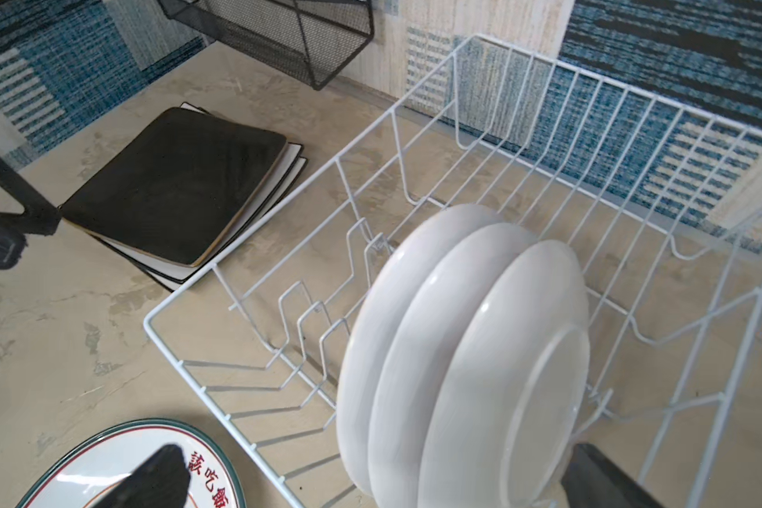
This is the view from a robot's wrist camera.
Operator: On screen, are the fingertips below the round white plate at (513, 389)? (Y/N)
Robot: Y.
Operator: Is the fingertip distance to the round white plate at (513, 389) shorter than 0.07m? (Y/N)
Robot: N.
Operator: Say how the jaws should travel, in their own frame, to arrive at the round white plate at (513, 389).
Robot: 0.072m to the right, 0.065m down, 0.089m forward.
